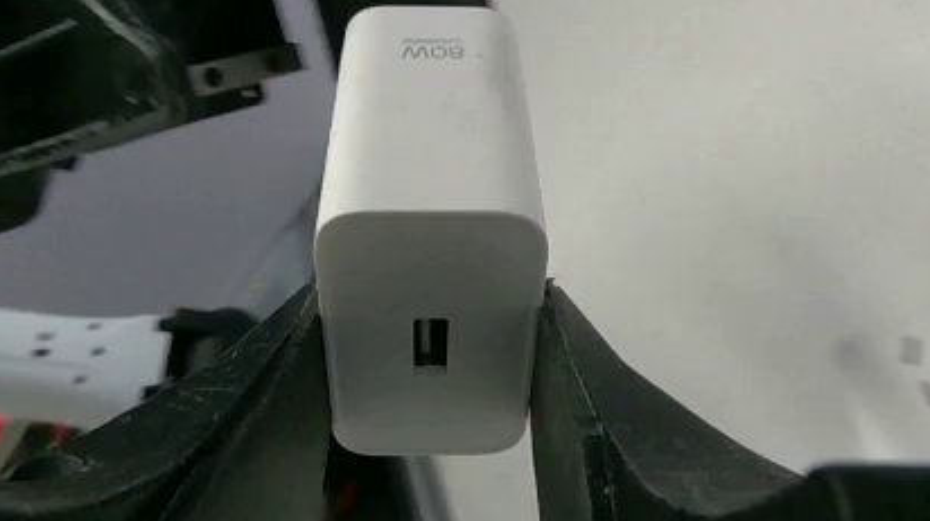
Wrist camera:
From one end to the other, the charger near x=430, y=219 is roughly 75 mm.
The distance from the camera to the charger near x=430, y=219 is 118 mm.
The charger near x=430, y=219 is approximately 30 mm in width.
